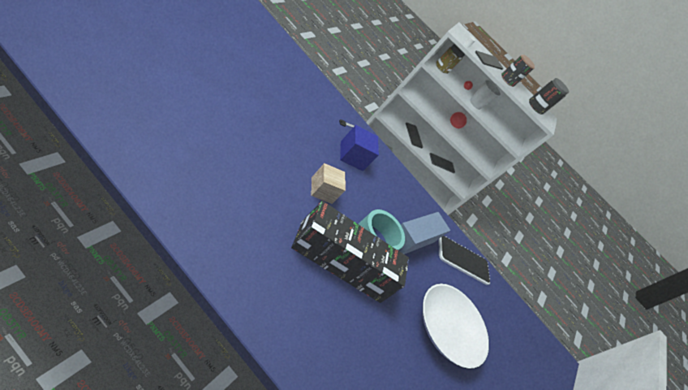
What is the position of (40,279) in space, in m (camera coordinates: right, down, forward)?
(-0.745, 0.206, 1.177)

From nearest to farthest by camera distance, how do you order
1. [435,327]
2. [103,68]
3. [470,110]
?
[103,68], [435,327], [470,110]

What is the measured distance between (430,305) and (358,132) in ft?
1.32

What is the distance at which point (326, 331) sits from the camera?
0.80 meters

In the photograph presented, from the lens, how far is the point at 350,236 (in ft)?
2.79

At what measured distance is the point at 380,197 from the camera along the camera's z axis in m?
1.09

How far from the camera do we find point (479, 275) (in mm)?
1124

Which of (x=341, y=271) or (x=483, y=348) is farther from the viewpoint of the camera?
(x=483, y=348)

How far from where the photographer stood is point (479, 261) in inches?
45.57

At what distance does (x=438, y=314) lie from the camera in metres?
0.97

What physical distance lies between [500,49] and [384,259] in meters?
3.06

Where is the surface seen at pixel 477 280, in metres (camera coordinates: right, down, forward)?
(0.312, 0.200, 1.122)

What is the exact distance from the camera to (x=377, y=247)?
87.5 cm

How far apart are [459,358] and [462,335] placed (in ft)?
0.21

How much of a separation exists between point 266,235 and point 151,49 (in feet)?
1.44

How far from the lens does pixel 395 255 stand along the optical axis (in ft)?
2.92

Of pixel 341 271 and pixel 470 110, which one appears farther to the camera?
pixel 470 110
